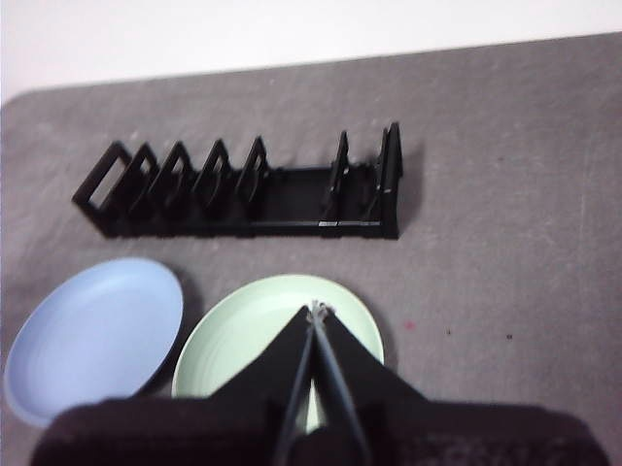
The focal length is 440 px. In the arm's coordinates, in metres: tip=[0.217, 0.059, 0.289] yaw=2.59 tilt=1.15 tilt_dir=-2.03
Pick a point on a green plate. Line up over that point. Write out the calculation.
Green plate: at (262, 335)
Spot straight below the gripper: below the image
Gap right in the image ≈ -0.112 m
Gap up in the image ≈ 0.169 m
Image right, in the arm's axes = (cos(yaw), sin(yaw)) = (cos(2.59), sin(2.59)) = (-0.852, 0.524)
Image up, in the arm's axes = (-sin(yaw), cos(yaw)) = (-0.524, -0.852)
Move = gap right · image right + gap up · image up = -0.112 · (-0.852, 0.524) + 0.169 · (-0.524, -0.852) = (0.007, -0.203) m
New position = tip + move = (0.217, 0.059) + (0.007, -0.203) = (0.224, -0.144) m
Distance to move = √(0.007² + (-0.203)²) = 0.203 m
Lined up already (within 0.02 m)? 0.203 ≥ 0.02, so no
